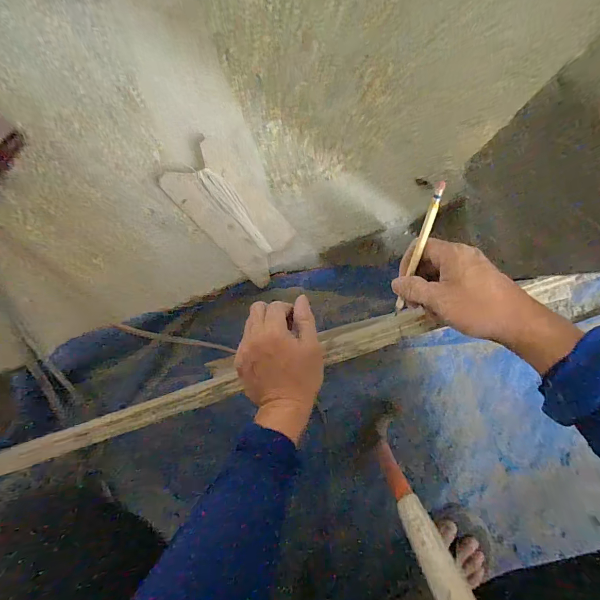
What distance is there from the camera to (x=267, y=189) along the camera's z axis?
0.50 meters

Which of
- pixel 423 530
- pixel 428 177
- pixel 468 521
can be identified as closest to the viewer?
pixel 423 530

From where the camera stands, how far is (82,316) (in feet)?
1.89

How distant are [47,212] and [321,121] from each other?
0.44 metres

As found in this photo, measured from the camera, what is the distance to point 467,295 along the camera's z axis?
30.4 centimetres

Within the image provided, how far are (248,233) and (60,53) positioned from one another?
1.349 feet

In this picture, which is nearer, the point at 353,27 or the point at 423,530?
the point at 423,530

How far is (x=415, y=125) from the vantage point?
47.3cm

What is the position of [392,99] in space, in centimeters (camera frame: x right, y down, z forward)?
(12.4, -27.0, 47.6)

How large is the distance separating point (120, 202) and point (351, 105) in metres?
0.37

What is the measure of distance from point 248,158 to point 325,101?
0.437ft

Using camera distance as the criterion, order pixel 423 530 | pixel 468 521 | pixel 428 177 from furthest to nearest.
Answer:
pixel 468 521, pixel 428 177, pixel 423 530

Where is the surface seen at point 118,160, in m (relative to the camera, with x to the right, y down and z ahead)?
(-0.271, -0.210, 0.529)

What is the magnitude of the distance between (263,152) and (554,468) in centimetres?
61.8

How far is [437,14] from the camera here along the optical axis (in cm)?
46.7

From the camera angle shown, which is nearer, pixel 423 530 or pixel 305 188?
pixel 423 530

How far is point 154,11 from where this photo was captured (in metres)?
0.51

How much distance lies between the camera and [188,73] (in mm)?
513

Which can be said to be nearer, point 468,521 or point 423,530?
point 423,530

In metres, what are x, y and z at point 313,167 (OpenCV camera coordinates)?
(0.019, -0.188, 0.501)

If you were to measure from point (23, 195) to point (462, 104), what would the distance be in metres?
0.65

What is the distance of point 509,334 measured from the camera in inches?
11.35

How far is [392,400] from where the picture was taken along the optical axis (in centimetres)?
53.4
